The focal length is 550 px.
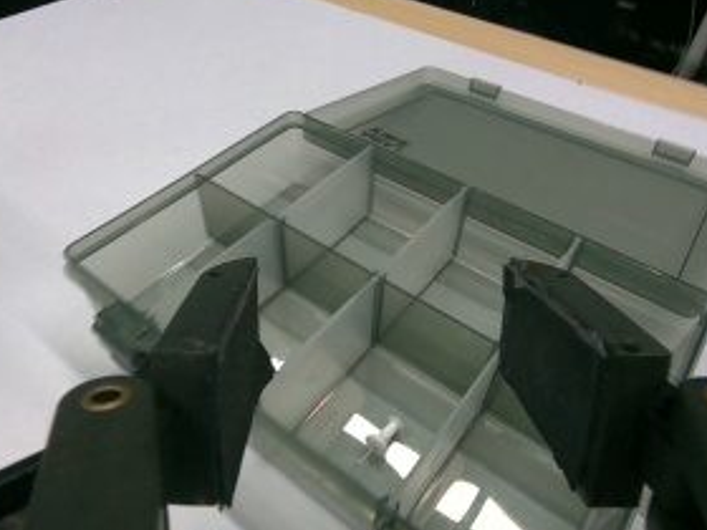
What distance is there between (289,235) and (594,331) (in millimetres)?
155

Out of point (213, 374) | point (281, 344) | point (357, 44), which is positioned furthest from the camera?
point (357, 44)

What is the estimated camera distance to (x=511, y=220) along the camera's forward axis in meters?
0.23

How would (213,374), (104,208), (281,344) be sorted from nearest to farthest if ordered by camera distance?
1. (213,374)
2. (281,344)
3. (104,208)

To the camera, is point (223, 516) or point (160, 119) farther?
point (160, 119)

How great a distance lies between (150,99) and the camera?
0.35 metres

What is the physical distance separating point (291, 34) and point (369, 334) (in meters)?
0.30

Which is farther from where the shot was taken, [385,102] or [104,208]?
[385,102]

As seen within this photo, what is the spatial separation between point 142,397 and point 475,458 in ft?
0.50

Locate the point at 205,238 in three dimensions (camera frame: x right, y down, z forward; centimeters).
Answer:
(-6.9, -1.2, 25.3)

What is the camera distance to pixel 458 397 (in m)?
0.20

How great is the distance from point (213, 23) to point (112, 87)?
0.12 m

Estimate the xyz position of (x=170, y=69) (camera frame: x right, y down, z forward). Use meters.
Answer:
(-0.129, -0.137, 0.380)

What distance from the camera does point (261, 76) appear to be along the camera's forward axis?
376mm

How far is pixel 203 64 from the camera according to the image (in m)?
0.39

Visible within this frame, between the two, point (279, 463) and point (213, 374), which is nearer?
point (213, 374)

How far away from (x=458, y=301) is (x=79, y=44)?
1.154 ft

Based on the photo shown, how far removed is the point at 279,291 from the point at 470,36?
0.33m

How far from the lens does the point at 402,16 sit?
0.48 m

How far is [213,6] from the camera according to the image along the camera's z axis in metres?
0.46

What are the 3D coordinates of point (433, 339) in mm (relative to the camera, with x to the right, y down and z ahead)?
(28, 26, 195)

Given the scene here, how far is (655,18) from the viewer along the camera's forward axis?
157.7cm

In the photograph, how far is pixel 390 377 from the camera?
0.21 m
